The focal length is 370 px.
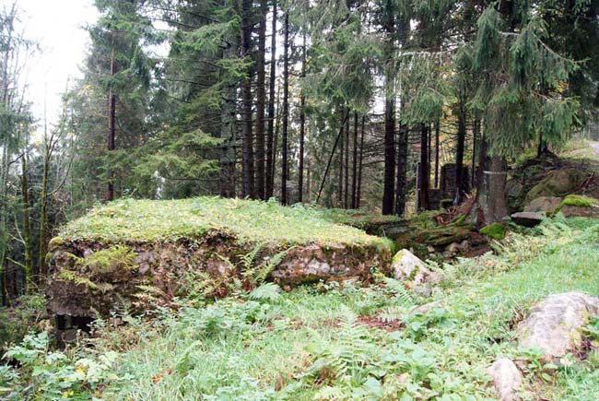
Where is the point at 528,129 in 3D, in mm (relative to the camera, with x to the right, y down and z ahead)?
(4086, -1266, 6680)

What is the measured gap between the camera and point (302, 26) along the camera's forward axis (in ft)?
31.4

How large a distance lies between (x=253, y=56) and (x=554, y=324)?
40.0 feet

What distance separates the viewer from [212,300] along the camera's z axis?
4.18 meters

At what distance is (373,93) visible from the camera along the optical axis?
920cm

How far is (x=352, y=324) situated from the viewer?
2602 millimetres

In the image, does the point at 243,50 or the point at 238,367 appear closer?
the point at 238,367

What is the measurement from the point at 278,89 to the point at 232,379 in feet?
48.8

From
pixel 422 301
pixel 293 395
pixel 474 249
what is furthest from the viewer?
pixel 474 249

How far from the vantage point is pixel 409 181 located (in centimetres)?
1839

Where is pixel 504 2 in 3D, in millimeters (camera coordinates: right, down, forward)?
(4065, -3928, 7422)

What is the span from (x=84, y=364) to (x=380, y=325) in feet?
7.00

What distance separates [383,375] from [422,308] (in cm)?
112

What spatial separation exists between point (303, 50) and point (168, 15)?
5.01 m

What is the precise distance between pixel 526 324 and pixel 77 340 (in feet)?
11.7

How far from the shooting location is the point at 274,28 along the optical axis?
12.9 m

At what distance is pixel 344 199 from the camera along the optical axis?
17.8m

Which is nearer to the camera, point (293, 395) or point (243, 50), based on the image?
point (293, 395)

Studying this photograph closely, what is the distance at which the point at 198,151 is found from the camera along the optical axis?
1195 centimetres

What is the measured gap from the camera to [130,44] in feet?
35.2

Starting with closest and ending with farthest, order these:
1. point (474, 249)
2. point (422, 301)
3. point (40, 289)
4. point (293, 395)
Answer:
1. point (293, 395)
2. point (422, 301)
3. point (474, 249)
4. point (40, 289)

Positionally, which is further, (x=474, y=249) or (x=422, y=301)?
(x=474, y=249)

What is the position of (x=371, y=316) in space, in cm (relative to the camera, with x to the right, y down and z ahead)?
(67, 107, 346)
